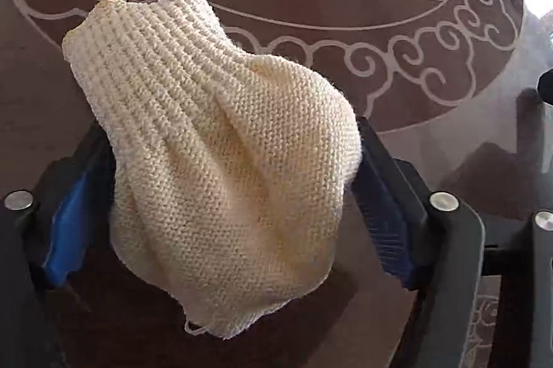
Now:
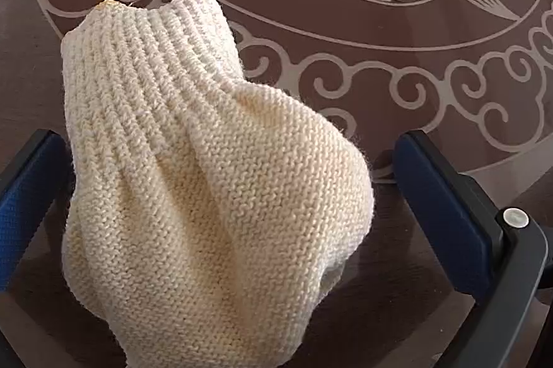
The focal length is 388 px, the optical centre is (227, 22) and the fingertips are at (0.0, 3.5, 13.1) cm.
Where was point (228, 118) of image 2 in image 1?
[247, 82]
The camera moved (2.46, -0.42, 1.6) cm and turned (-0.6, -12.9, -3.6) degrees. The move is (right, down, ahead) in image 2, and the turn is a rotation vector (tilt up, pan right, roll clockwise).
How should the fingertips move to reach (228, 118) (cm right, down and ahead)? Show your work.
Same point in image 1: (247, 82)
Lens distortion: small
Without the rotation = (247, 82) rotated by (0.6, 12.9, 3.6) degrees = (333, 84)
Shift in x = 333 - 228 = 105 px
Pixels from centre = 333 - 227 = 106 px
Depth = (focal length * move right - pixels from centre * move ahead) / shift = (388 * 2.46 - 106 * 1.6) / 105 = (954.48 - 169.6) / 105 = 784.88 / 105 = 7.5 cm
Right of the camera = (x - centre x) * depth / focal length = (228 - 227) * 7.5 / 388 = 0.0 cm
Down from the camera = (y - centre y) * depth / focal length = (118 - 22) * 7.5 / 388 = 1.9 cm
Offset = (right, down, depth) - fingertips = (0.0, 1.9, 7.5) - (0.0, 3.5, 13.1) = (0.0, -1.6, -5.6) cm
If I closed now, would that point be between the fingertips? no
